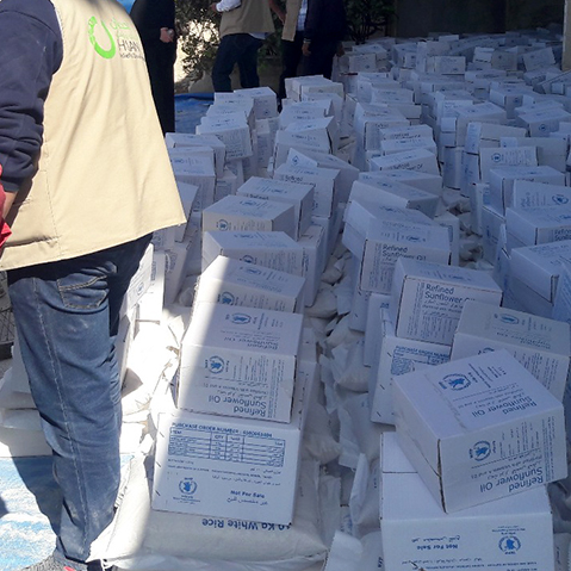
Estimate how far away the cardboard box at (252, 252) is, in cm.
336.3
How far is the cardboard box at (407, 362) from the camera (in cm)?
265.4
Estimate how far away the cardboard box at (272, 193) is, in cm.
396.9
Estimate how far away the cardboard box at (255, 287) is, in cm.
289.8
